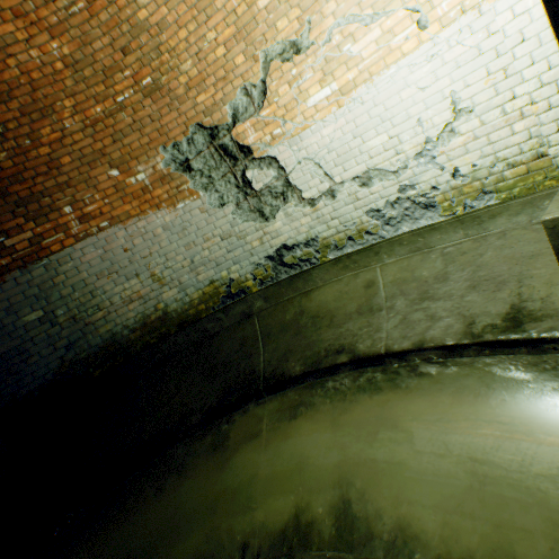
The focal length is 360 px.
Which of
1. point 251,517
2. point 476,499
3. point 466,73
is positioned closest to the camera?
point 476,499

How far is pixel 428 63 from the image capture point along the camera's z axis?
11.1 ft

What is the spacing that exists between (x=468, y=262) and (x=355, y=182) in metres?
1.46

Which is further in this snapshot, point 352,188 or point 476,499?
point 352,188

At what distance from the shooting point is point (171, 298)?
488cm

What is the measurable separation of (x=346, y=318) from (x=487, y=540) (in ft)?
8.15

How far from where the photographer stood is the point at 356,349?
11.3ft

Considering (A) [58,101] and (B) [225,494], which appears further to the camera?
(A) [58,101]

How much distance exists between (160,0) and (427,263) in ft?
13.0

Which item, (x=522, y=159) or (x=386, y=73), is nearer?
(x=522, y=159)

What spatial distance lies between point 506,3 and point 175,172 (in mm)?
3660

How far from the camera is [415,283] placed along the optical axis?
3.85 meters

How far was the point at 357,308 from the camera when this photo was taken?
4.07m

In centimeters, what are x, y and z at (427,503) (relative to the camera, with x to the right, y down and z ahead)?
(72, 110, 193)

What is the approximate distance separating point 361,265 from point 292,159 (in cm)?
154

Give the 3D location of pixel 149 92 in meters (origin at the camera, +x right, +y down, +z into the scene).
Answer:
(-1.61, -2.31, 4.20)

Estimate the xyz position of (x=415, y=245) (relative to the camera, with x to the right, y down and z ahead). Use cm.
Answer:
(148, -39, 411)

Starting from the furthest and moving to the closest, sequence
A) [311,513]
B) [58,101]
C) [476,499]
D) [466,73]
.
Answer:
[58,101], [466,73], [311,513], [476,499]

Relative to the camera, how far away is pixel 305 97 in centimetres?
402

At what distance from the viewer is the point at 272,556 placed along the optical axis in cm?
186

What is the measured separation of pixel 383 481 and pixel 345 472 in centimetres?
26

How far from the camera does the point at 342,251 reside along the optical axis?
4615 mm

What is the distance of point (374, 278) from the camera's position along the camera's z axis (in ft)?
13.8
